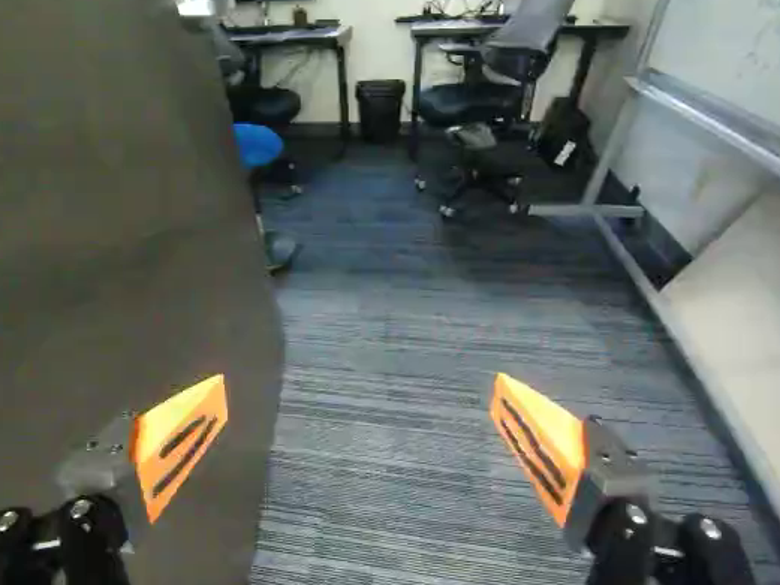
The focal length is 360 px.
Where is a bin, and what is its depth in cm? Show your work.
Location: (379, 109)
Opposite edges: (360, 111), (400, 111)
Size in pixels = 400 - 360 = 40 px
True size ≈ 31.1 cm
Depth = focal length × true size / size in pixels = 360 × 31.1 / 40 = 279.9 cm
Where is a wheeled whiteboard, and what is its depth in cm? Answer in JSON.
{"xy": [744, 80], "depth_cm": 91.7}
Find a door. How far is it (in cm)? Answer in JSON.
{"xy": [39, 229], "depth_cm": 30.9}
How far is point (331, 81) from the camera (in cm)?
282.2
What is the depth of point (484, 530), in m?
0.87
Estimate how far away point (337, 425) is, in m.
1.10
